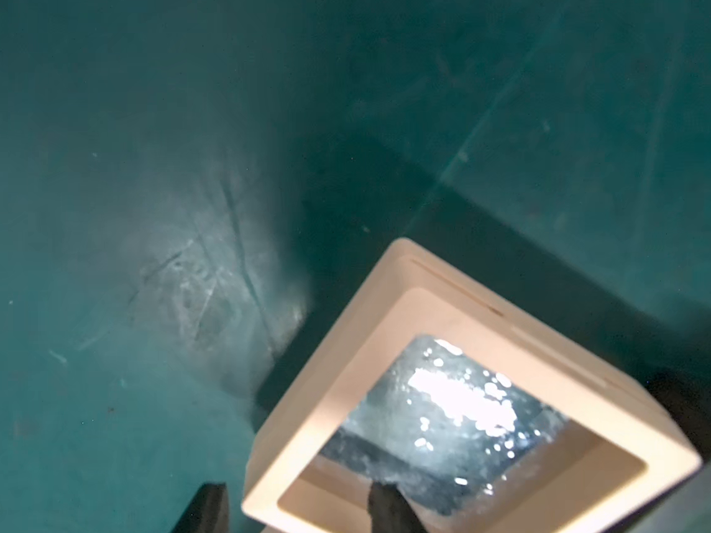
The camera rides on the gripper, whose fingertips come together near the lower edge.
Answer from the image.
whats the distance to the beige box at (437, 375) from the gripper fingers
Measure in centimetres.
My estimate: 4.3 centimetres.
